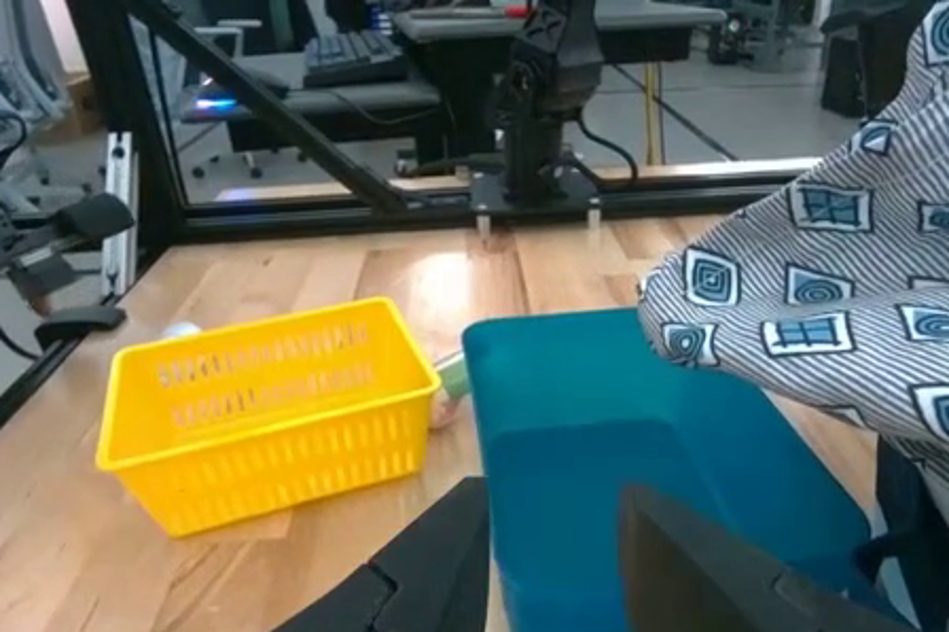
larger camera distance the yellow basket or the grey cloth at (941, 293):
The yellow basket
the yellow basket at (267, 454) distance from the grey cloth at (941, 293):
10 in
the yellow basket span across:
6 in
